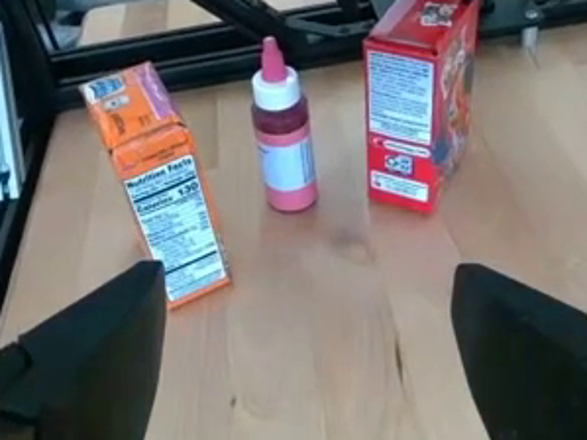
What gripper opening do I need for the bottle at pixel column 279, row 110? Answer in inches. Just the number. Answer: 1.2
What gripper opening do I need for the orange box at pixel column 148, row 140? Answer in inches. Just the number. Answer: 1.5
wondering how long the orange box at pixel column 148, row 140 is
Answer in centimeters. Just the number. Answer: 13.5
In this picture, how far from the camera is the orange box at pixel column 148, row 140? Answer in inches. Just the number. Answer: 12.0
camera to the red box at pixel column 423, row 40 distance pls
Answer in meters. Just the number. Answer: 0.328
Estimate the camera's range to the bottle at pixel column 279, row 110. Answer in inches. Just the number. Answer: 14.6
